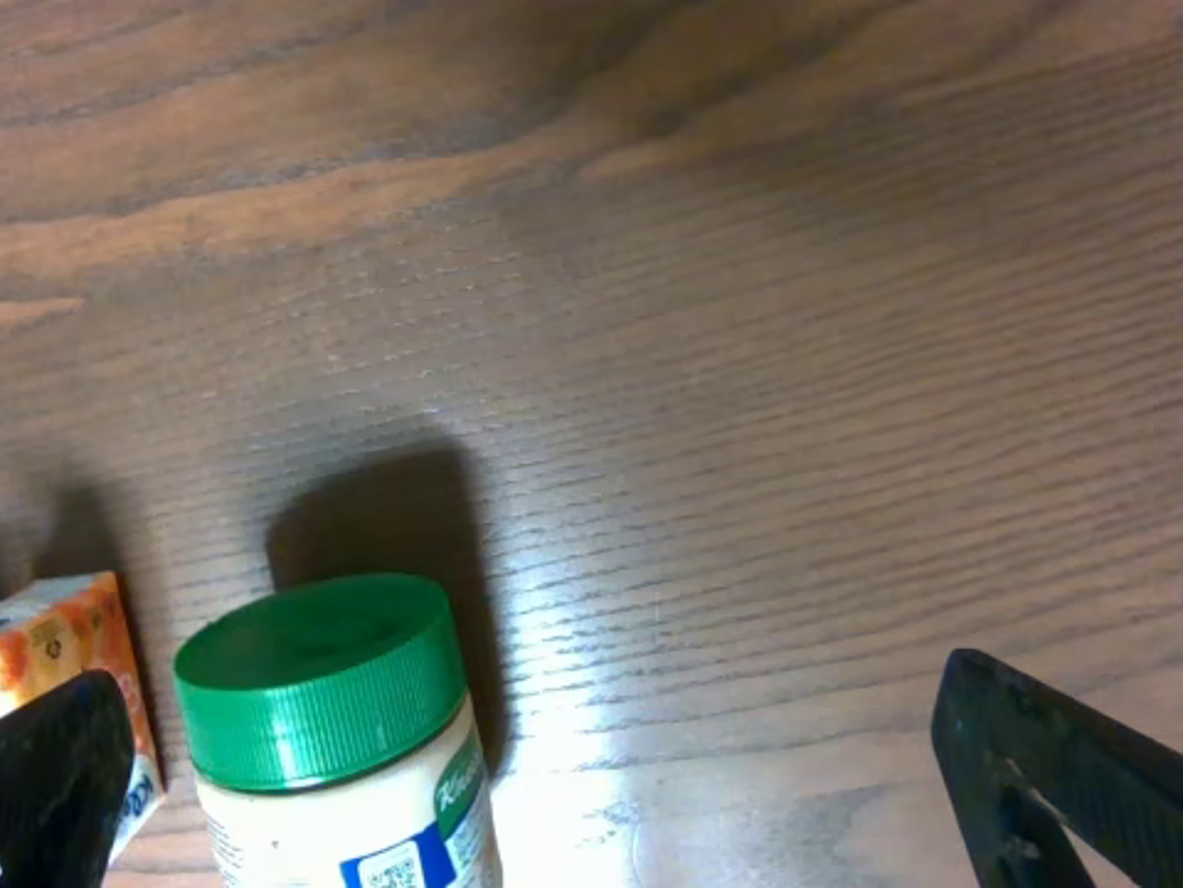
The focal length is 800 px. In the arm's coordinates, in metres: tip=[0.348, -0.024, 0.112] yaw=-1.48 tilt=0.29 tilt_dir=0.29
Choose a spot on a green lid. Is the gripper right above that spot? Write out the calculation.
Green lid: pixel (321, 682)
Where the gripper would land: (546, 506)
Offset right in the picture ≈ -0.043 m
Offset up in the picture ≈ -0.023 m
Picture right, in the arm's axes = (cos(yaw), sin(yaw)) = (cos(-1.48), sin(-1.48)) = (0.091, -0.996)
Picture up, in the arm's axes = (-sin(yaw), cos(yaw)) = (0.996, 0.091)
Move = offset right × picture right + offset up × picture up = -0.043 × (0.091, -0.996) + (-0.023) × (0.996, 0.091) = (-0.027, 0.041) m
Target = tip + move = (0.348, -0.024) + (-0.027, 0.041) = (0.321, 0.017) m
Distance to move = √((-0.027)² + 0.041²) = 0.049 m
Lined up (within 0.02 m)? 0.049 ≥ 0.02, so no
